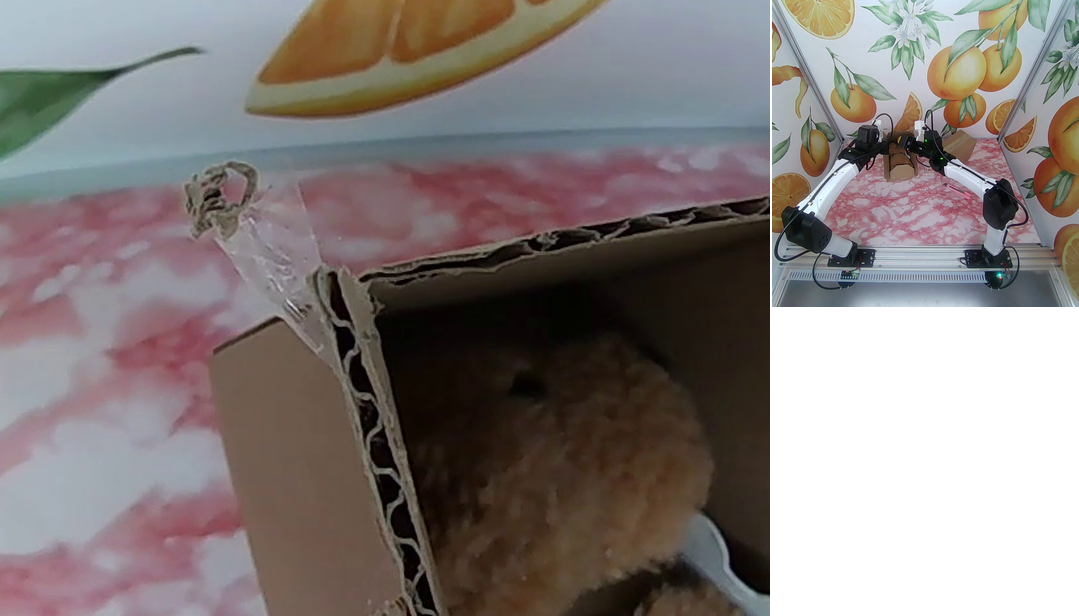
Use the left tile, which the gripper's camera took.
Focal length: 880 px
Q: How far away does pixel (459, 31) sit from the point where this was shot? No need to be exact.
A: Around 45 cm.
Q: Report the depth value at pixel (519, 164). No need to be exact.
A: Around 50 cm.
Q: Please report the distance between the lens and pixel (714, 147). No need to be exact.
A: Around 51 cm.
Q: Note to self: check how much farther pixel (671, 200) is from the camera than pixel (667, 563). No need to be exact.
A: Around 26 cm.
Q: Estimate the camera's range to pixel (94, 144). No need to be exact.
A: Around 50 cm.
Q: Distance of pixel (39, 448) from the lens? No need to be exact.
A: Around 41 cm.
